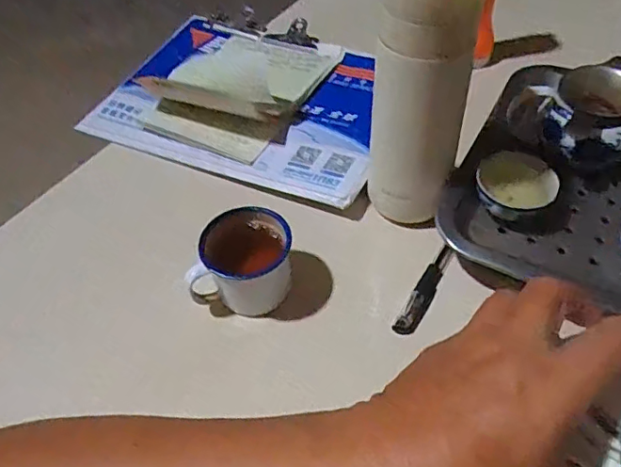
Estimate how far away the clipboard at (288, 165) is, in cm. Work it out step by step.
Endpoints: (96, 106), (366, 182)
True size ≈ 29.3 cm
Size in pixels = √((366 - 96)² + (182 - 106)²) = 280 px
Focal length ≈ 540 px
Distance from the camera = focal length × true size / size in pixels = 540 × 29.3 / 280 = 56.5 cm
